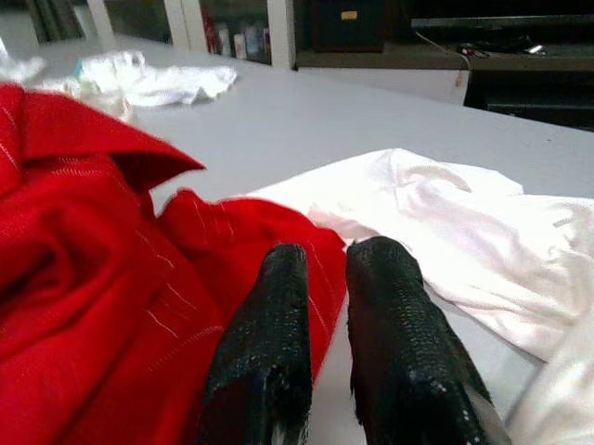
extra camera distance the spot at (456, 253) compared to the spot at (507, 361):
52 mm
the spot at (359, 308) depth from viewpoint:
80 mm
farther from lens, the spot at (489, 218) or the spot at (93, 114):
the spot at (489, 218)
